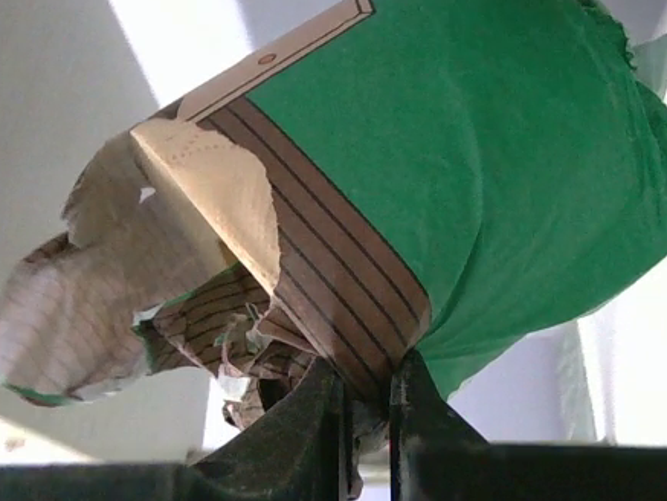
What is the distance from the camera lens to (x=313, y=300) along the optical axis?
0.12 meters

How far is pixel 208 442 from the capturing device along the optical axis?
409mm

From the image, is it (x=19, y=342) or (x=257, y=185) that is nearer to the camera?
(x=257, y=185)

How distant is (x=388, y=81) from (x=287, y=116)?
0.02 m

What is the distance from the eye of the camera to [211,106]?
0.14 m

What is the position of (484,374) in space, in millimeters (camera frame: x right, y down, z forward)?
(195, 161, 753)

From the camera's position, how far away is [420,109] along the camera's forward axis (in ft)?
0.44

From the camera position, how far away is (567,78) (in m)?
0.14

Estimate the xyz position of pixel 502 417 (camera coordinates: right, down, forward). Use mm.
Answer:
(211, 208, 720)

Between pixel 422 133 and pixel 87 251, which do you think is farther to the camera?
pixel 87 251

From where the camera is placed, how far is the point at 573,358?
25.60 inches

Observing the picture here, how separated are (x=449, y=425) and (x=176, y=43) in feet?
1.17

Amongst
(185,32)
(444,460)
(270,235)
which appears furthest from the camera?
(185,32)

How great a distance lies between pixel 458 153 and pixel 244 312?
69 mm

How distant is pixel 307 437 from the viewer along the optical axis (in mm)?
87

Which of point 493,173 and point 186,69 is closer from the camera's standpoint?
point 493,173

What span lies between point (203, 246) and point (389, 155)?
53 millimetres

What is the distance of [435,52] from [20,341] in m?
0.12

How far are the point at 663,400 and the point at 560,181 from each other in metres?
0.21

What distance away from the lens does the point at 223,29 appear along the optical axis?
38.0 cm

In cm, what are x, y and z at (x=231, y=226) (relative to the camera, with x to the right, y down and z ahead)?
(-2.1, -0.5, 12.7)

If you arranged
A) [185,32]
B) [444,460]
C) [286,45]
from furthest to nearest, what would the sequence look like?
1. [185,32]
2. [286,45]
3. [444,460]

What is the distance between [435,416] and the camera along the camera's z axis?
9.5cm
